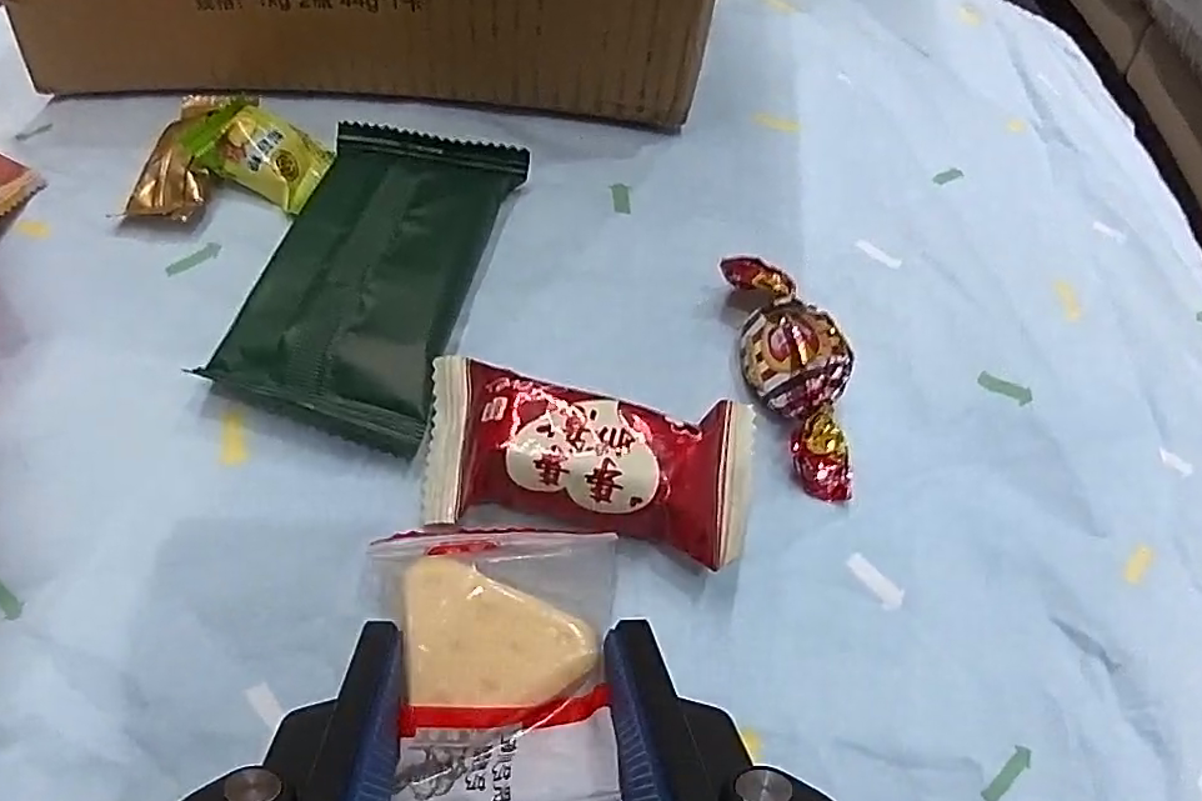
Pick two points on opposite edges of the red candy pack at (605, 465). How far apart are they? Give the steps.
True size: about 6.2 cm
Edge pixels: (432, 438), (749, 489)
Size in pixels = sqrt((749 - 432)^2 + (489 - 438)^2) = 321 px
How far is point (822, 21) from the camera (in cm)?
26.6
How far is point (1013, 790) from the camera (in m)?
0.115
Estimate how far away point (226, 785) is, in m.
0.075
